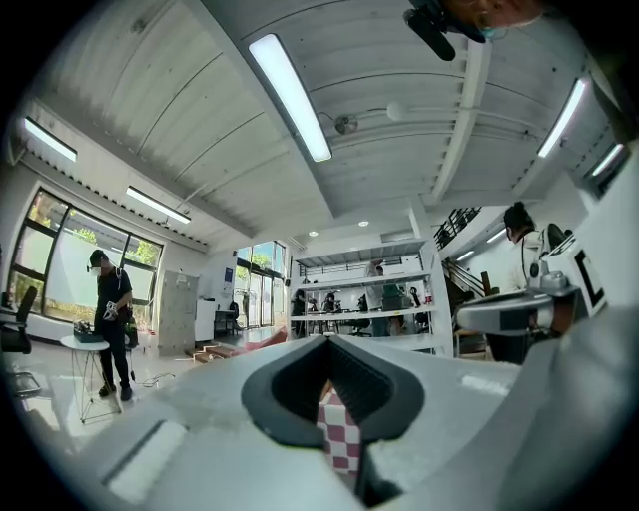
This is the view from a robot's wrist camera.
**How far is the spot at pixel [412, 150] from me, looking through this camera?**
Close to 1.4 m.

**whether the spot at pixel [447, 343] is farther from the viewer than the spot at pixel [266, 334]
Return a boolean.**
false

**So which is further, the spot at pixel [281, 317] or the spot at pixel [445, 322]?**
It's the spot at pixel [281, 317].

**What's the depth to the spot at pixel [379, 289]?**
It's roughly 2.3 m from the lens.

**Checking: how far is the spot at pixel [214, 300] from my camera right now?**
Its depth is about 3.3 m.

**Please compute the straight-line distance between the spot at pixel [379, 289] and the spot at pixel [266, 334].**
It's about 3.8 m.

